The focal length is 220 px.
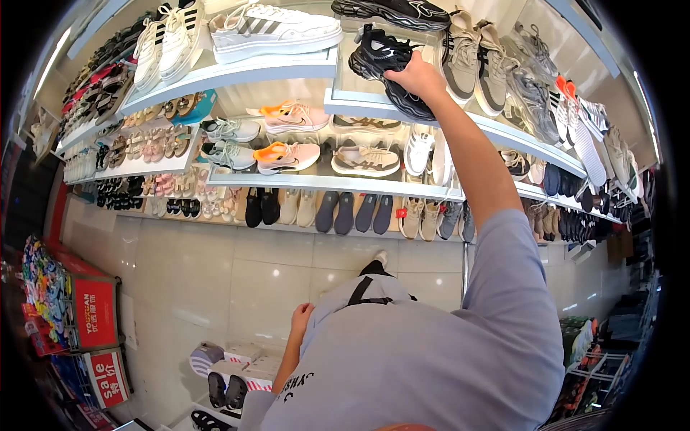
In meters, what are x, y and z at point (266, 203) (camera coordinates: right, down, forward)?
(-0.386, -0.097, 1.239)

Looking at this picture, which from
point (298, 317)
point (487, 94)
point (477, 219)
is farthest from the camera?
point (298, 317)

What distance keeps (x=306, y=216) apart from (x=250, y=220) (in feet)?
1.096

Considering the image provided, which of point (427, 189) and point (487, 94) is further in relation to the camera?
point (427, 189)

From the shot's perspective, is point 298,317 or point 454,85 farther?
point 298,317

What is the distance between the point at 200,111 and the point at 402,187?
917 mm

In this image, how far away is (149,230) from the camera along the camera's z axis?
172.1 centimetres

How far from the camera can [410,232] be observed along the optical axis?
1.215m

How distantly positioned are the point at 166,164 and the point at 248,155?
0.393 m

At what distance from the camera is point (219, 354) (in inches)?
49.92

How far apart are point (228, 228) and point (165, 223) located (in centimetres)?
76.3

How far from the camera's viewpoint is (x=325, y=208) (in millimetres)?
1229

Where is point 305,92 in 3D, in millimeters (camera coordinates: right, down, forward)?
(-118, -561, 846)

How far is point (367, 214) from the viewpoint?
1.222 metres

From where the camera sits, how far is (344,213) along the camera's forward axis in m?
1.246

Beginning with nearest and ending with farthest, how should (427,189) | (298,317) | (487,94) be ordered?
(487,94) → (298,317) → (427,189)

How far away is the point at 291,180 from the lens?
0.956m

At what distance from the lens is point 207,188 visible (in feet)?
3.511

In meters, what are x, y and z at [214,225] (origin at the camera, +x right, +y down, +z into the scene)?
(-0.905, 0.040, 1.512)

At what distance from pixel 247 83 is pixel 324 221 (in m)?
0.816

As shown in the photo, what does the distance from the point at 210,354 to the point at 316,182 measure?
4.731 ft

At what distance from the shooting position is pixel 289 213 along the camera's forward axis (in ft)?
4.121

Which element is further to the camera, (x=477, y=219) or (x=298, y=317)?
(x=298, y=317)
